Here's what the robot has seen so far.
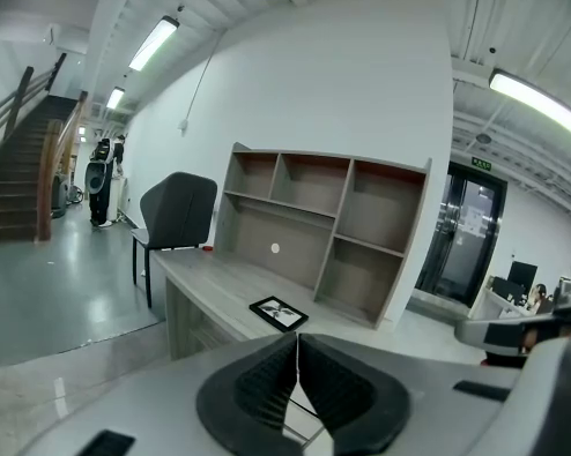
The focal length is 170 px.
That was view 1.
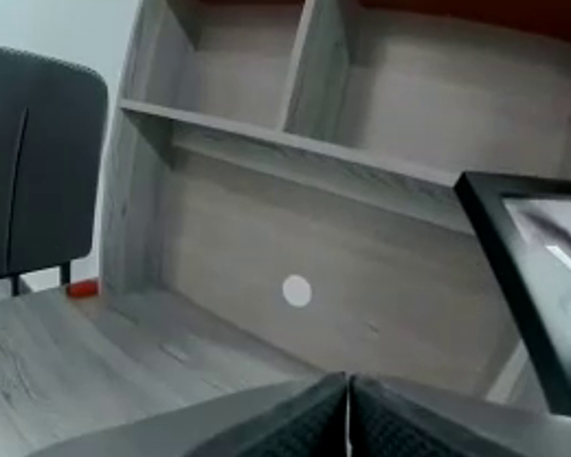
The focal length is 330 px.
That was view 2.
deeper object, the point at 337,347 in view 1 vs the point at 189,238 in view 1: the point at 189,238 in view 1
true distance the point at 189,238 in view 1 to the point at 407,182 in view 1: 112.4 cm
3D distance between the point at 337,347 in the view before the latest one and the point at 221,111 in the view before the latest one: 151.5 cm
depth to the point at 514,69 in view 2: 31.4 cm
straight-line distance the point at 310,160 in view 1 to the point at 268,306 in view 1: 59.5 cm
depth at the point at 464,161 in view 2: 36.3 cm
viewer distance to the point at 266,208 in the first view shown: 89.2 cm
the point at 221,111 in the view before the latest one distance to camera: 115.4 cm
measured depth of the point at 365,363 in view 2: 46.4 cm
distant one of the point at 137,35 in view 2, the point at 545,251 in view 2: the point at 137,35 in view 2
